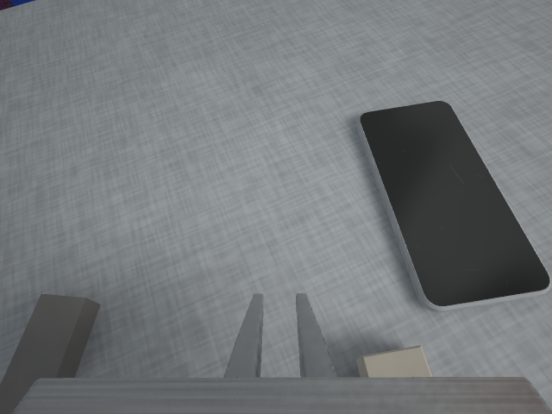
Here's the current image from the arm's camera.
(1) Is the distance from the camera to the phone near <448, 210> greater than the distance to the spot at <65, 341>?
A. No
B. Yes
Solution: B.
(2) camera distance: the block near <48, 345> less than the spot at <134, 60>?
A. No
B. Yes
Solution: B.
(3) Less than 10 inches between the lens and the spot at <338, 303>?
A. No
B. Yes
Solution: B.
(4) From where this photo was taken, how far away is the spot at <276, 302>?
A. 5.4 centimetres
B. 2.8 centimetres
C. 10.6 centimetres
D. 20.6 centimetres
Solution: D.
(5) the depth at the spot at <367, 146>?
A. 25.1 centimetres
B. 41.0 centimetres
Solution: A.
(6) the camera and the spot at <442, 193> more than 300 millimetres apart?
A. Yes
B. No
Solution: B.
